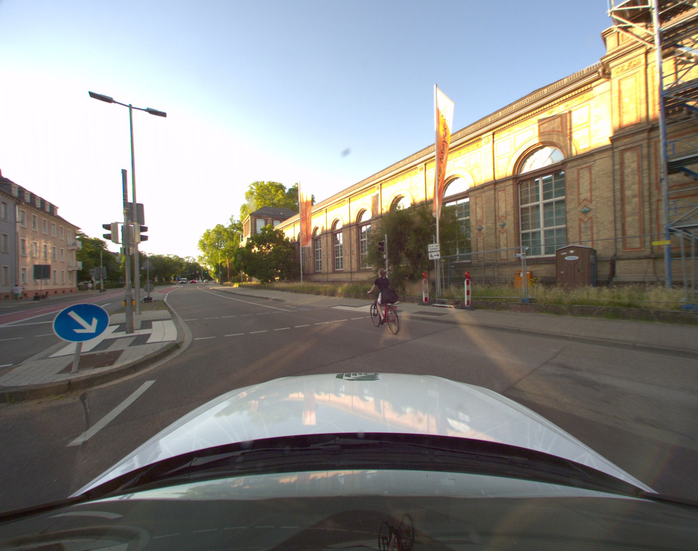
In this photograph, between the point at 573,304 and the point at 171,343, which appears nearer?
the point at 171,343

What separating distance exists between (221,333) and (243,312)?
4644mm

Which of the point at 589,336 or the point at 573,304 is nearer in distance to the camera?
the point at 589,336

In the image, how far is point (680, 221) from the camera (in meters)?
7.86

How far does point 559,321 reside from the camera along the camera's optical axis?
734 cm

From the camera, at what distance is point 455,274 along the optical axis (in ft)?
47.6

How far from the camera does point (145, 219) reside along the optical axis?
11066mm

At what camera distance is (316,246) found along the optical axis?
34.5 metres

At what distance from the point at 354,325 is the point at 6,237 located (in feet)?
140

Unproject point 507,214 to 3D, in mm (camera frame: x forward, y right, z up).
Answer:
(14608, 8578, 3280)

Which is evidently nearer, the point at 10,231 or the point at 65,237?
the point at 10,231

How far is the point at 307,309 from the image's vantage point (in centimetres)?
1284

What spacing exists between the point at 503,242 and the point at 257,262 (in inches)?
1180

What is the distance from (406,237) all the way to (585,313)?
8775 mm

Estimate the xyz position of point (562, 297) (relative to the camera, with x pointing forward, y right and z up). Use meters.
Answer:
(8.67, 6.92, -0.78)

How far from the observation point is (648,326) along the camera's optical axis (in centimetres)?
638

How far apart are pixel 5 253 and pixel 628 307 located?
48.9m

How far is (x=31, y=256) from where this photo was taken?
32556 millimetres

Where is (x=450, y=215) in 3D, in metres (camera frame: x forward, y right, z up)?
(13.25, 4.88, 2.95)

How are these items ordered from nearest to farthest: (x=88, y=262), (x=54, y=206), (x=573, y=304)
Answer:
(x=573, y=304)
(x=54, y=206)
(x=88, y=262)

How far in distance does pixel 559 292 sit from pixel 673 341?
18.4ft

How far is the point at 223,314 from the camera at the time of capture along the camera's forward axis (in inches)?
447

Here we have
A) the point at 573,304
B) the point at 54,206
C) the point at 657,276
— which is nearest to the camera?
the point at 573,304
